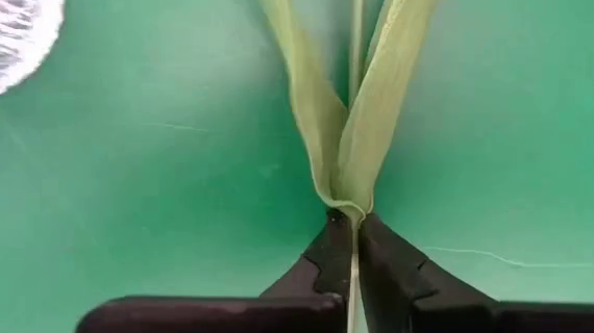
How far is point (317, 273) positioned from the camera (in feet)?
0.214

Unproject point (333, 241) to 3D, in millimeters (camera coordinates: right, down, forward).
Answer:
(9, 18, 80)

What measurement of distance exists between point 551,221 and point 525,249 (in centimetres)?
1.4

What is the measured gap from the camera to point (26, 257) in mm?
105

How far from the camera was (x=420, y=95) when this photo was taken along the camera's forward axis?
107 mm

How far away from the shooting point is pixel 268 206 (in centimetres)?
10.9

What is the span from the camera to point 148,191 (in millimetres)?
104

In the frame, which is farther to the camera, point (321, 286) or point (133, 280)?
point (133, 280)

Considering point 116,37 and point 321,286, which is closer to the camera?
point 321,286

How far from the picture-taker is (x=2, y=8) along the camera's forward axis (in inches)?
3.51

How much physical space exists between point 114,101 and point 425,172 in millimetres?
99

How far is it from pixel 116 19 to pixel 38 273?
0.262ft

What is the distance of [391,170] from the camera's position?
0.110m

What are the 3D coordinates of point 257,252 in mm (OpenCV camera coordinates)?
(-13, 28, 110)

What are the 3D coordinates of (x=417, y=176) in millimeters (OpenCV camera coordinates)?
(40, 3, 111)

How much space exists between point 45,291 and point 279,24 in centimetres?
10.9

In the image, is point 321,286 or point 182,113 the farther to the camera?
point 182,113

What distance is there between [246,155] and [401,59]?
5.6 centimetres

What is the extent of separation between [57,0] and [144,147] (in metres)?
0.043

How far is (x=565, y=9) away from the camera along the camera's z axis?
107 millimetres

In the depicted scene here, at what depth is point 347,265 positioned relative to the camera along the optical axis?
0.233 feet
